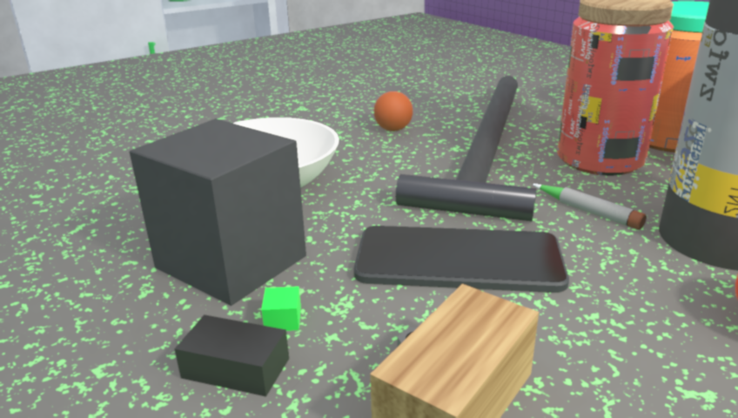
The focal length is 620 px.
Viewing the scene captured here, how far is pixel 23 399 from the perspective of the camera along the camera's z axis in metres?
0.333

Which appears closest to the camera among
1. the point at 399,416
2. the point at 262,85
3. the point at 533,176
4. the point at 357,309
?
the point at 399,416

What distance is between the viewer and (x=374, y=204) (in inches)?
20.66

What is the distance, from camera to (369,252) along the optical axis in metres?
0.440

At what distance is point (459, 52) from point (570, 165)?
45.4cm

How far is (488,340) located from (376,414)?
0.065 metres

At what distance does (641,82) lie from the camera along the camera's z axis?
1.698 ft

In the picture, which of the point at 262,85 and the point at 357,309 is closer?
the point at 357,309

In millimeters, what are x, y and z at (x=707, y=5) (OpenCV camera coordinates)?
(322, -193, 588)

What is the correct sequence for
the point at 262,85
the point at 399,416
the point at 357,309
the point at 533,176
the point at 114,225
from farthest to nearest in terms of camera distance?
the point at 262,85 > the point at 533,176 > the point at 114,225 > the point at 357,309 > the point at 399,416

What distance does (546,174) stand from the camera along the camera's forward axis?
0.569 m

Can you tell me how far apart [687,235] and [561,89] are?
0.400 m

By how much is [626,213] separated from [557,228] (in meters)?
0.053

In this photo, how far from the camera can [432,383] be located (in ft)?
0.909

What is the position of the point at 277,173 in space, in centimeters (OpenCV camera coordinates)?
(-6.0, -2.3, 40.4)

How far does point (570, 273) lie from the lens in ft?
1.397

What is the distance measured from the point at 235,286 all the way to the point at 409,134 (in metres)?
0.325

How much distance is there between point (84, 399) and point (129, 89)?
0.601 metres

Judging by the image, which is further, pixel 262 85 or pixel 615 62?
pixel 262 85

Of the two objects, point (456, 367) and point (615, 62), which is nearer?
point (456, 367)

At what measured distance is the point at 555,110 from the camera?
725 millimetres

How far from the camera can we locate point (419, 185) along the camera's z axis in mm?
501

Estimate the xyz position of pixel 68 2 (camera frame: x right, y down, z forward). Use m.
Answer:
(-0.599, -0.412, 1.232)
